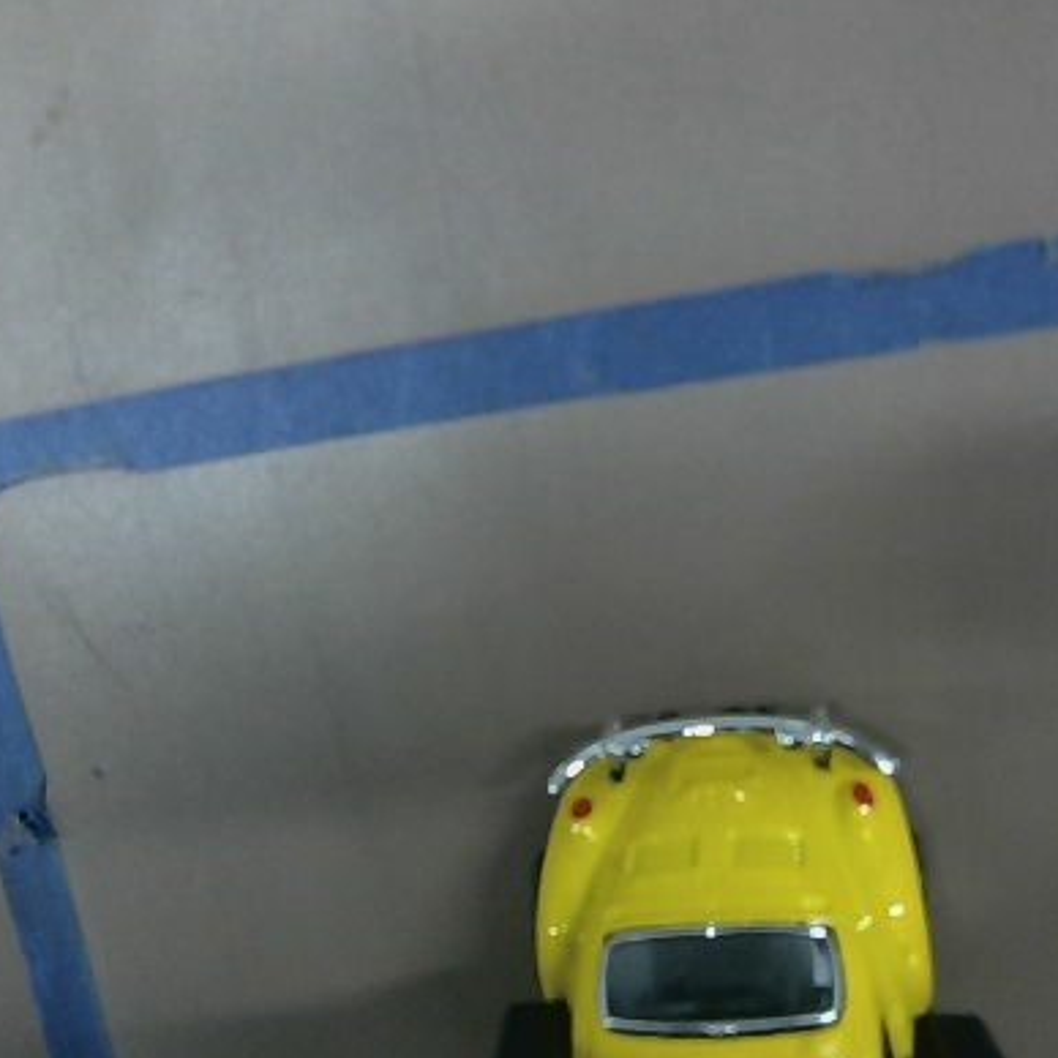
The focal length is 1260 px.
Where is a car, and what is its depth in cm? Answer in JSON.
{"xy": [734, 947], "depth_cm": 13.1}
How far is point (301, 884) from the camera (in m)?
0.17
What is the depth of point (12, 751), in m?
0.18
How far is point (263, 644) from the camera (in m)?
0.17
